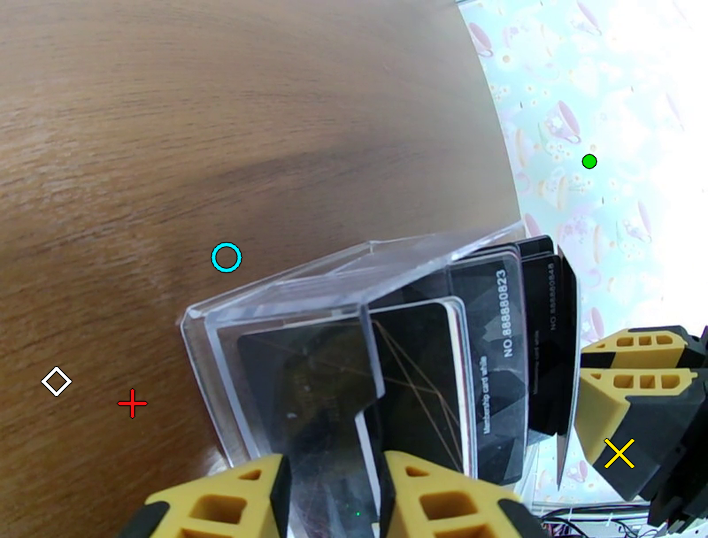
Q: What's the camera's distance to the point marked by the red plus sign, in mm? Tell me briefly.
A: The depth is 77 millimetres.
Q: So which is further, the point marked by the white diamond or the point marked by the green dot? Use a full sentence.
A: The point marked by the green dot sits farther back.
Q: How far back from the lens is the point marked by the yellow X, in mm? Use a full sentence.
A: The point marked by the yellow X sits about 103 millimetres away.
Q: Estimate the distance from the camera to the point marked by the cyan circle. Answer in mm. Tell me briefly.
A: Looks like 103 millimetres.
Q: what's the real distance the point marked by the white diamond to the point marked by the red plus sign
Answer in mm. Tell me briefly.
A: Roughly 21 millimetres.
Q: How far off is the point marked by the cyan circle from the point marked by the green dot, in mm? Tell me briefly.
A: ~541 millimetres
